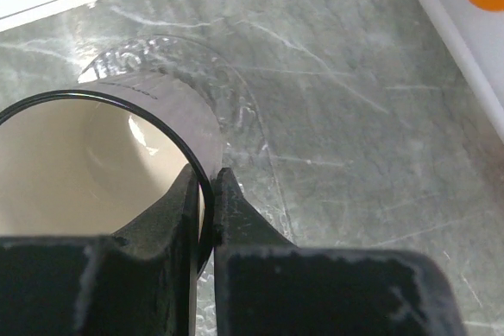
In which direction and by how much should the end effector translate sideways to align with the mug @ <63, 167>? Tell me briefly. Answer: Around 0.069 m left.
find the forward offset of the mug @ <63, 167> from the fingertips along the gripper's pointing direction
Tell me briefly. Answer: Something like 0.014 m.
